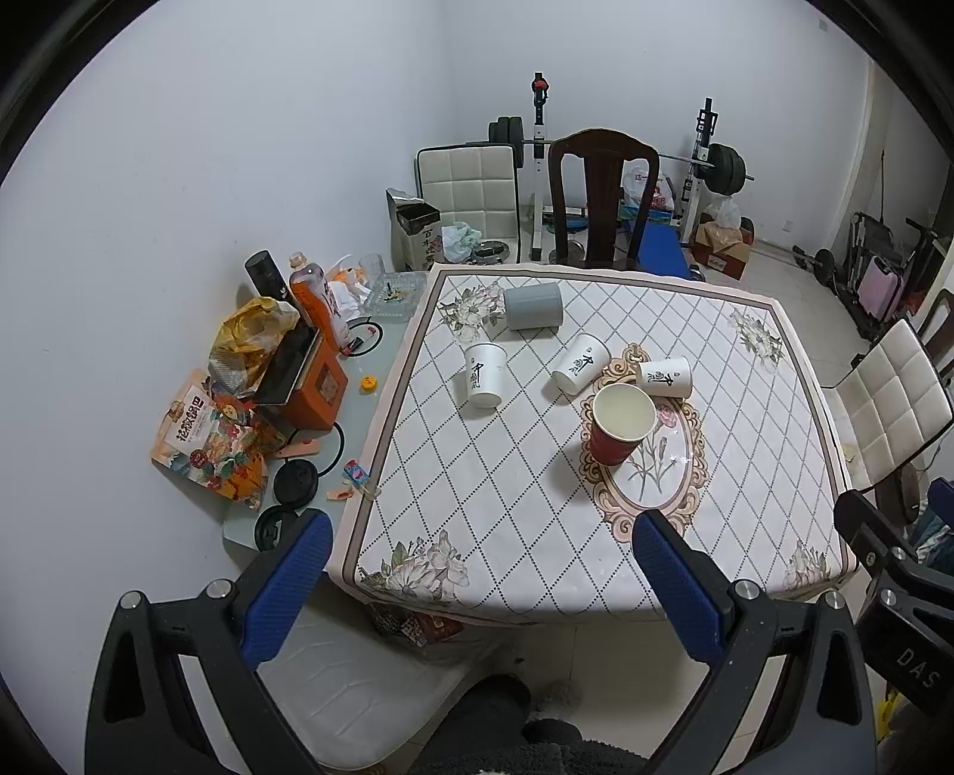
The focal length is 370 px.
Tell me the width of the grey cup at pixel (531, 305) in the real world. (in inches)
4.1
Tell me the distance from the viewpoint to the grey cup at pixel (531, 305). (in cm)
64.1
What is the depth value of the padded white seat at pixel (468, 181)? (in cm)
130.4
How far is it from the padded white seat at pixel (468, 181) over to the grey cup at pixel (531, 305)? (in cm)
100.0
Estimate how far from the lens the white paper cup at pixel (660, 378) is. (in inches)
21.4
